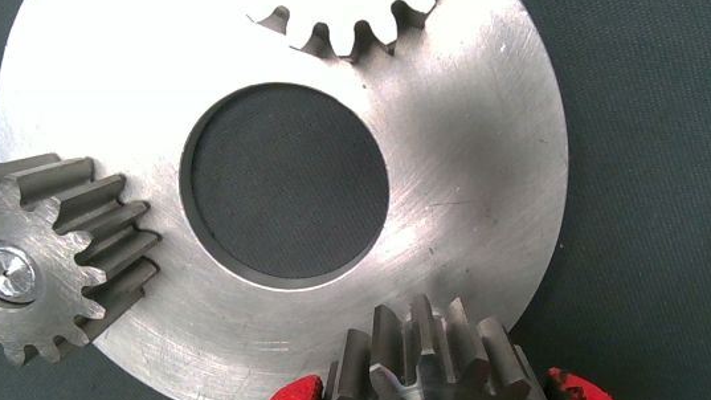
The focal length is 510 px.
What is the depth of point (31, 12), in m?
0.110
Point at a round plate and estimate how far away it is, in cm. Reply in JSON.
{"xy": [134, 37], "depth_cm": 11.1}
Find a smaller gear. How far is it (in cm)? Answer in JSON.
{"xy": [54, 262], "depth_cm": 9.7}
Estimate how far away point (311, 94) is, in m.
0.120
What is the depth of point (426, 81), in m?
0.116
